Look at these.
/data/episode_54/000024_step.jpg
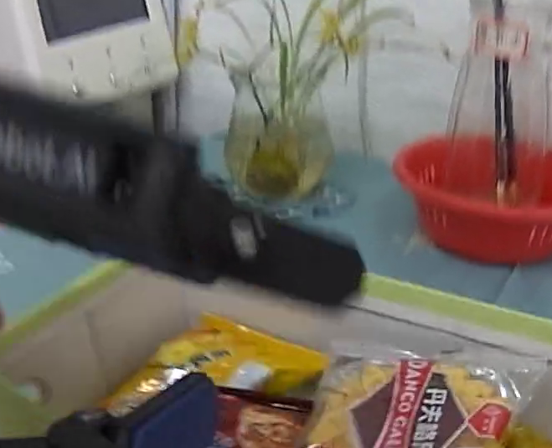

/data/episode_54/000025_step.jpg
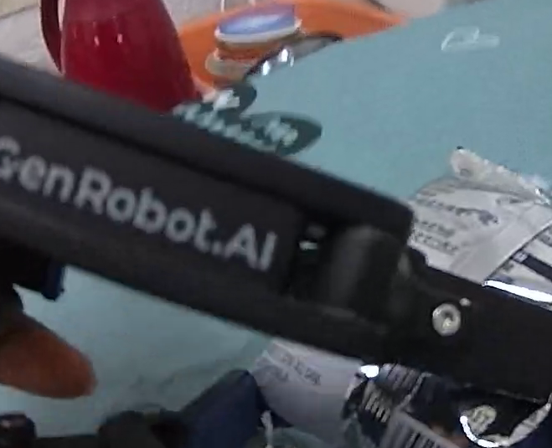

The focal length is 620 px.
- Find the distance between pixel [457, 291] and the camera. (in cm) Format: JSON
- {"answer_cm": 8.8}
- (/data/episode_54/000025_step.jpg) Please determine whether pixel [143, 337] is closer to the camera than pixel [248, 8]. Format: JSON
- {"answer": true}
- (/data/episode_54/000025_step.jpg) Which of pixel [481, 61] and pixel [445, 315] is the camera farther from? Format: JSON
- {"answer": "pixel [481, 61]"}
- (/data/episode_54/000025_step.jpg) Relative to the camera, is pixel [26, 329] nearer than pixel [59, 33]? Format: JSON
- {"answer": true}
